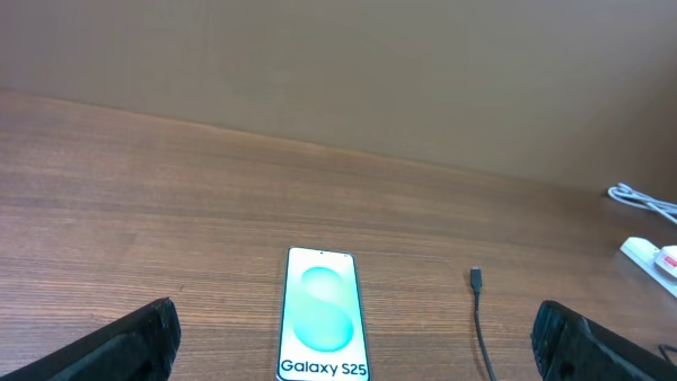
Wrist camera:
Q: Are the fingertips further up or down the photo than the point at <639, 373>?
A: up
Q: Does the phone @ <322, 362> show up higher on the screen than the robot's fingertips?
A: no
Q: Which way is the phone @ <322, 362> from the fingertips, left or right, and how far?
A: left: 2.9 cm
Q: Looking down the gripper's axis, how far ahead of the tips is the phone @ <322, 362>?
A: 11.5 cm
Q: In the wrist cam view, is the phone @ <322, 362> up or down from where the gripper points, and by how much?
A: down: 16.2 cm
